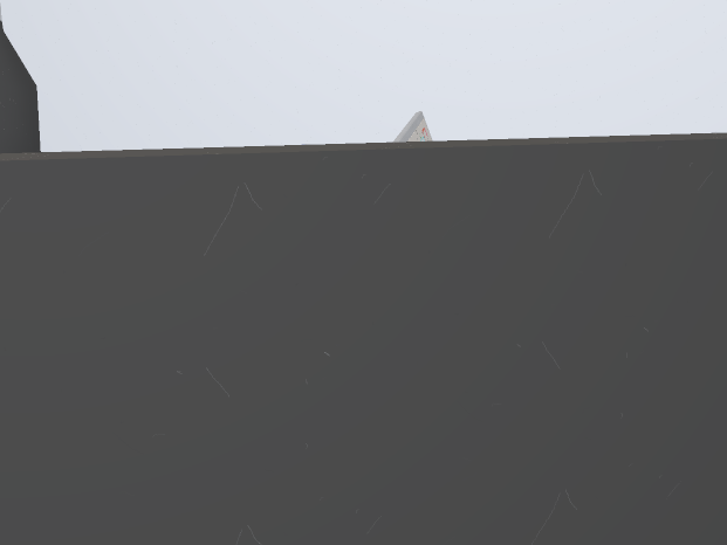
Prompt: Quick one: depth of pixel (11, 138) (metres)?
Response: 1.011

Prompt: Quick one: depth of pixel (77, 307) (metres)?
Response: 0.456

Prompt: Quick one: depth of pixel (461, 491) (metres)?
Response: 0.534

